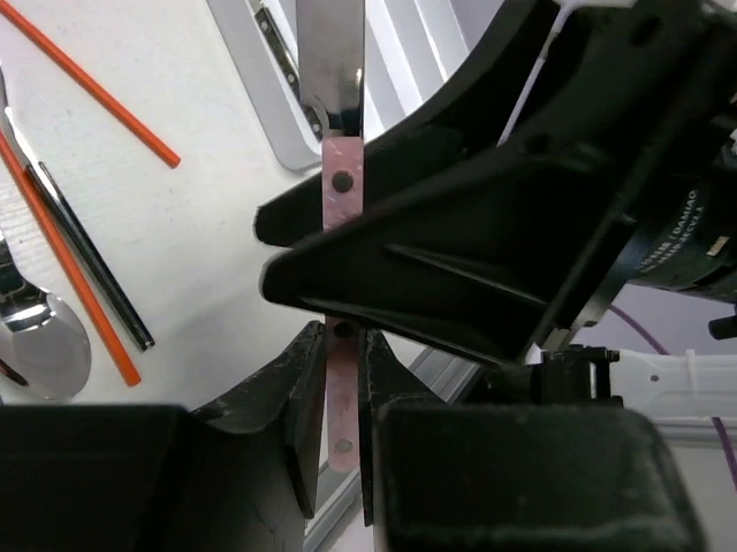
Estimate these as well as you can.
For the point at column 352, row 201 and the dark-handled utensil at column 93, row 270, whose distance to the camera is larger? The dark-handled utensil at column 93, row 270.
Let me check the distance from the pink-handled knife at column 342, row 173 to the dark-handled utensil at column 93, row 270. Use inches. About 7.4 in.
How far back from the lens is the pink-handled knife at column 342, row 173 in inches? About 5.0 in.
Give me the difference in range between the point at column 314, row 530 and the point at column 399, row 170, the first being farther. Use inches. About 7.2 in.
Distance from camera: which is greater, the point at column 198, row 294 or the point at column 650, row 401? The point at column 650, row 401.
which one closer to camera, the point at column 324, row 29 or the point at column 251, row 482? The point at column 251, row 482.
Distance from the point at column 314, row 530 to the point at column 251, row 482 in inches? About 12.6 in.
